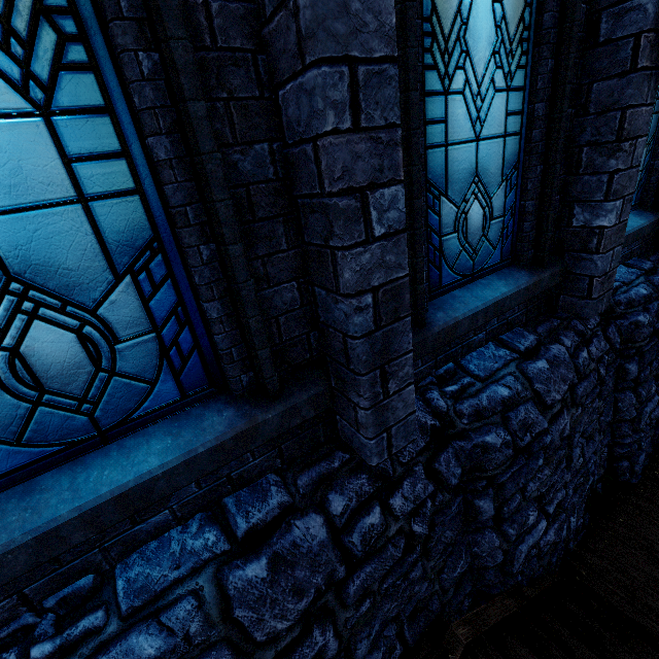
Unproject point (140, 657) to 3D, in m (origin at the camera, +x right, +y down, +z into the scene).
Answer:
(-0.93, 1.61, 1.62)

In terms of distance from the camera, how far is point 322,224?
5.40 feet

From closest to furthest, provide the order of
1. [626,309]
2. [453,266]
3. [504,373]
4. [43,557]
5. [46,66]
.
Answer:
[46,66] < [43,557] < [453,266] < [504,373] < [626,309]

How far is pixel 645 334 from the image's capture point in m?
4.08

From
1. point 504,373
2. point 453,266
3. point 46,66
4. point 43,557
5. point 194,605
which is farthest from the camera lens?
point 504,373

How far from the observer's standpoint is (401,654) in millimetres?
2672

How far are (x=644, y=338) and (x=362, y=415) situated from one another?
14.0ft

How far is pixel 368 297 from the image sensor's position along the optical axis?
1739mm

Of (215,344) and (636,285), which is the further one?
(636,285)

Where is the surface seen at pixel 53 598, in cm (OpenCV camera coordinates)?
(-144, 140, 171)

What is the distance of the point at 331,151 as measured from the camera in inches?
55.6

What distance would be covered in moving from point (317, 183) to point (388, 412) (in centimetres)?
141

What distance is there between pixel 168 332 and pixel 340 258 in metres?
0.98

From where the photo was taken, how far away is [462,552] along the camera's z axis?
117 inches

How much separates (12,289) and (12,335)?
0.20 meters

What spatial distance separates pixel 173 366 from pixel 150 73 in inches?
52.2

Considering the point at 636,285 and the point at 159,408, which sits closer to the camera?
the point at 159,408

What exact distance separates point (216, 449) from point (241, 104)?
1751 mm

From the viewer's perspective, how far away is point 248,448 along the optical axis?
75.9 inches

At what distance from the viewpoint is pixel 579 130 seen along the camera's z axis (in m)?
3.04

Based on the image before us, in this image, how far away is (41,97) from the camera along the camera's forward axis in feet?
4.09

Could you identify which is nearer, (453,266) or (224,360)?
(224,360)

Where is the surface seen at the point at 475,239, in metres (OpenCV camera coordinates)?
(1.27, -0.79, 2.88)
